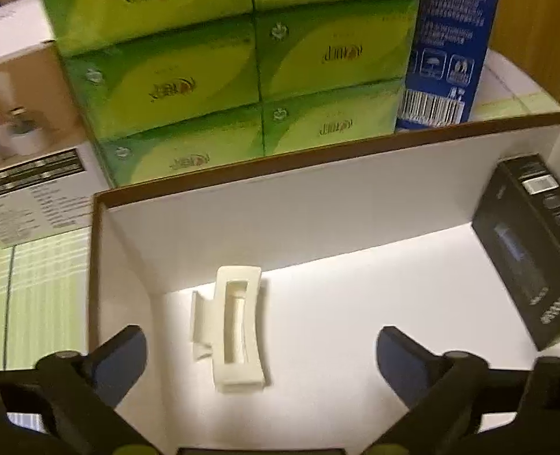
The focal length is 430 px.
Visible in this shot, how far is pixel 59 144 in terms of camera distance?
269 mm

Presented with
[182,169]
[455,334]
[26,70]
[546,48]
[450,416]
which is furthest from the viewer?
[546,48]

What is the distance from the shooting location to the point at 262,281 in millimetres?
300

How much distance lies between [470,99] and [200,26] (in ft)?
0.806

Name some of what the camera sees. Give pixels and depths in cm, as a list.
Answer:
- white humidifier box (5, 138): 24.8 cm
- blue milk carton (456, 6): 27.6 cm
- slim black product box (545, 254): 23.8 cm

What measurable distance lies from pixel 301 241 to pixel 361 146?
0.080 m

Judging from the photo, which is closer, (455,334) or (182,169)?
(455,334)

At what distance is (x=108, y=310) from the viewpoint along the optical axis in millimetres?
196

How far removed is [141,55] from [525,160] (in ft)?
0.871

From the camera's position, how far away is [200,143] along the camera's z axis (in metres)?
0.317

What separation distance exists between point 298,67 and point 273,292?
6.21 inches

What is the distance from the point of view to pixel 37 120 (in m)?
0.248

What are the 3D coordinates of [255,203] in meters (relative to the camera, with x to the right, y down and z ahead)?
(-0.014, -0.014, 0.248)

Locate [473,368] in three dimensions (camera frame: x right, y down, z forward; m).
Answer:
(0.045, 0.032, 0.088)

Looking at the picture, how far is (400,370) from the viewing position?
11.6cm

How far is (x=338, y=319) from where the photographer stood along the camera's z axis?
0.922 feet

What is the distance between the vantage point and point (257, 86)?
0.960 feet
